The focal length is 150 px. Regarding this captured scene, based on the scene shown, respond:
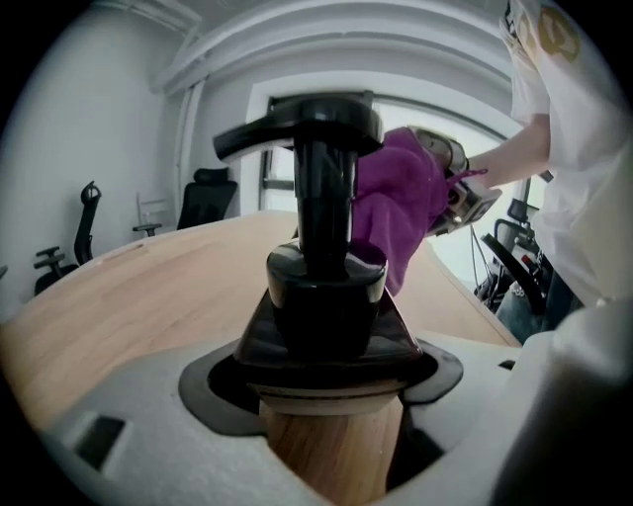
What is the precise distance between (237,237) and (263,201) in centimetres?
125.1

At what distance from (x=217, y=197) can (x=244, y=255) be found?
1.142 metres

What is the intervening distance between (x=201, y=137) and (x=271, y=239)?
171.6 cm

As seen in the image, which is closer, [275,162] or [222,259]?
[222,259]

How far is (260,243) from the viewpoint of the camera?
0.980 feet

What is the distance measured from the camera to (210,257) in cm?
21.9

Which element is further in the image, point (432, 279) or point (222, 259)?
point (432, 279)

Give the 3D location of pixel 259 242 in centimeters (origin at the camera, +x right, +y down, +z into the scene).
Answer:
(-13.2, -2.3, 30.5)

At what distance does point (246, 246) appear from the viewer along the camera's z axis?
0.278 metres

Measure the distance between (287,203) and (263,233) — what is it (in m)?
1.129

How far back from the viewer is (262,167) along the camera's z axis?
1.252m

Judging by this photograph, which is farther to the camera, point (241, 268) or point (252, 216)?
point (252, 216)

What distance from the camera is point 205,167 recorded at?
112.8cm

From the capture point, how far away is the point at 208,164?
110.9cm

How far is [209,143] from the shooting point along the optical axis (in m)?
1.033

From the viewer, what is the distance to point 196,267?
0.612 feet

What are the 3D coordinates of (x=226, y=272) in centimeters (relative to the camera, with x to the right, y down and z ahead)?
(-13.3, 2.7, 18.9)
